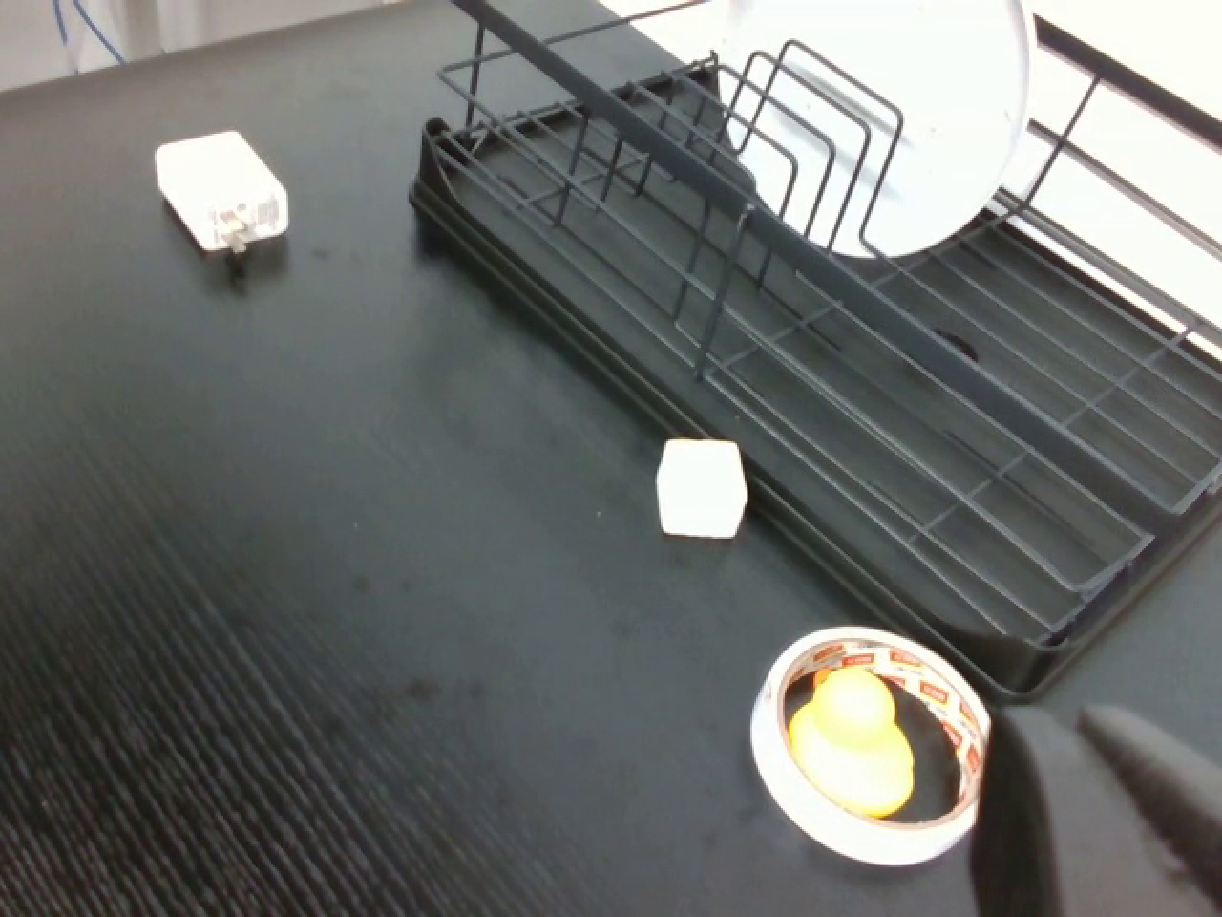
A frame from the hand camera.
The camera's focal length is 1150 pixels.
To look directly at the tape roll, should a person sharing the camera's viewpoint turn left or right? right
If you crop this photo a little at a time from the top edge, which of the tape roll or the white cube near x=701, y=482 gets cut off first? the white cube
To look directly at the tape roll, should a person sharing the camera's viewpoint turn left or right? right
